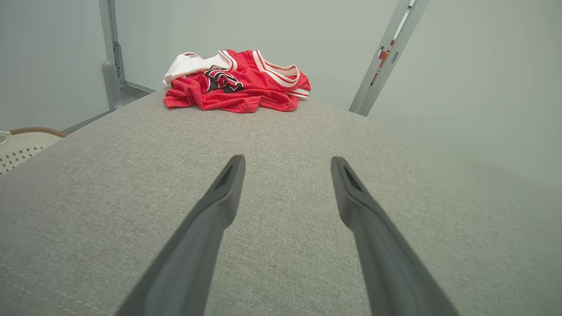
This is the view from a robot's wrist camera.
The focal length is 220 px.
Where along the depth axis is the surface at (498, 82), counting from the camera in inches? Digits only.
25.9

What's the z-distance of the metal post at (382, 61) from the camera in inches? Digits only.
28.0

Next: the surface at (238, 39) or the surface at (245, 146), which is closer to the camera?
surface at (245, 146)

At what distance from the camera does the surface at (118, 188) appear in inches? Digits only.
7.7

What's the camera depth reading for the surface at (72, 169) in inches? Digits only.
7.9

